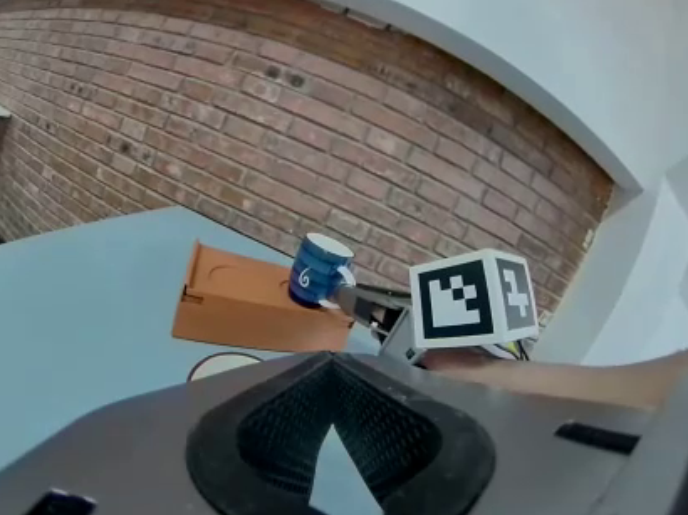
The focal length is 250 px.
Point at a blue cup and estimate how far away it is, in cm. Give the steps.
Position in the image: (317, 272)
Opposite edges: (292, 265), (354, 280)
Span in the image = √((354 − 292)² + (280 − 265)²) = 64 px
Physical span ≈ 8.3 cm
Depth = focal length × physical span ÷ span in the image = 250 × 8.3 ÷ 64 = 32.4 cm
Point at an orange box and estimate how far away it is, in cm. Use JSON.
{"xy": [237, 302], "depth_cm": 28.2}
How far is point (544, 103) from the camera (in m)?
0.469
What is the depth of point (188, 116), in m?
0.627
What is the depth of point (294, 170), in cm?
63.9
